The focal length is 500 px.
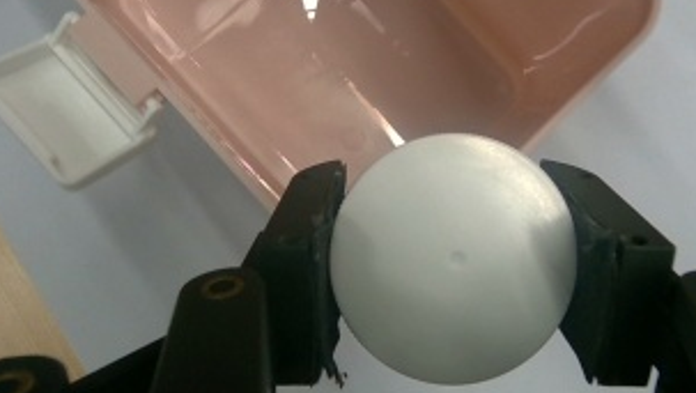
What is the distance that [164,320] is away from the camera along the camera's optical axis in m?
0.278

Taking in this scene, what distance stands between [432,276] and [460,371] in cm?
1.6

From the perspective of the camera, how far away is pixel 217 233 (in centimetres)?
28.1

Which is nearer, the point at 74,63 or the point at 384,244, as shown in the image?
the point at 384,244

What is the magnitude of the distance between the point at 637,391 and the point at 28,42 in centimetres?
39.5

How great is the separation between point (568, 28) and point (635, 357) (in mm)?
193

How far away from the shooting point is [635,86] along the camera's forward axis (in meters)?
0.292

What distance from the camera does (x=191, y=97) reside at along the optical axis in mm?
284

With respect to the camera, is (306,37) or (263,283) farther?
(306,37)

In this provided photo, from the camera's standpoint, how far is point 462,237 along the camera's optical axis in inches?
3.18

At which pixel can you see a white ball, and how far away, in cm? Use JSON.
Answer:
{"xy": [453, 260], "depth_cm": 8.1}

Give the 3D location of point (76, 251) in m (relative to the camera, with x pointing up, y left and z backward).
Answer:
(-0.029, 0.141, -0.279)

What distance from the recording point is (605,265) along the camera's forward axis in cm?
7.1

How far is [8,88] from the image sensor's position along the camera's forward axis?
0.525ft

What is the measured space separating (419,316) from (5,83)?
0.149 meters

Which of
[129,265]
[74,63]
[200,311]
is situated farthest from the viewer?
[129,265]

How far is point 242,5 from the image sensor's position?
0.290m

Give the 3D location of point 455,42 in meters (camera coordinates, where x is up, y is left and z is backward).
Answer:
(0.092, -0.065, -0.290)
